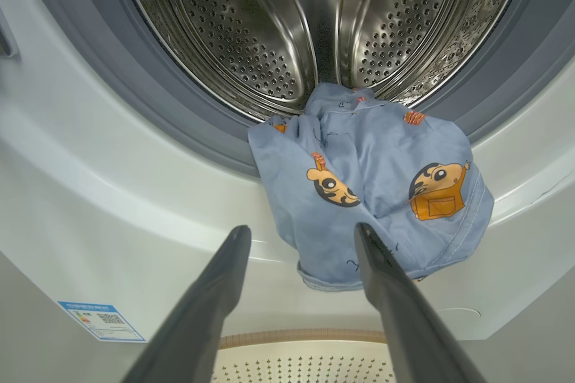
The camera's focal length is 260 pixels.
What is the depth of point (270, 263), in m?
0.239
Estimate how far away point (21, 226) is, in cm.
19.5
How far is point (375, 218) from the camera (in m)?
0.176
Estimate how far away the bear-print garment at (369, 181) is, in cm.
17.7
